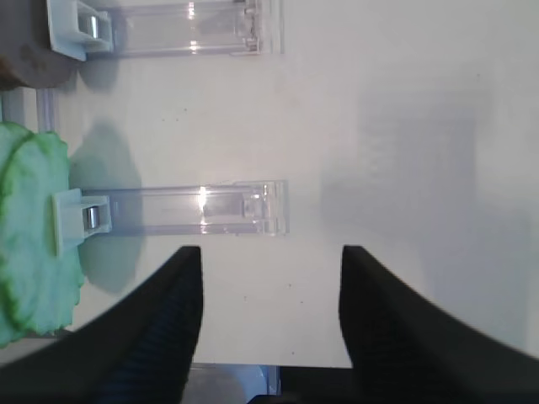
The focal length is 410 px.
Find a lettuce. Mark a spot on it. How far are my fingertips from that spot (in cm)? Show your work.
Where the fingertips would meet: at (270, 273), depth ≈ 12.2 cm
Lettuce: at (29, 228), depth ≈ 23.1 cm
Ahead = object depth − fingertip depth = 23.1 − 12.2 = 10.9 cm
Right of the fingertips ≈ -13.4 cm
Down from the fingertips ≈ -0.3 cm
Straight-line distance = √(ahead² + right² + down²) = √(10.9² + (-13.4)² + (-0.3)²) = 17.3 cm
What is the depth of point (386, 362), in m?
0.083
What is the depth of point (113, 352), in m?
0.066
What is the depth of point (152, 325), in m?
0.077
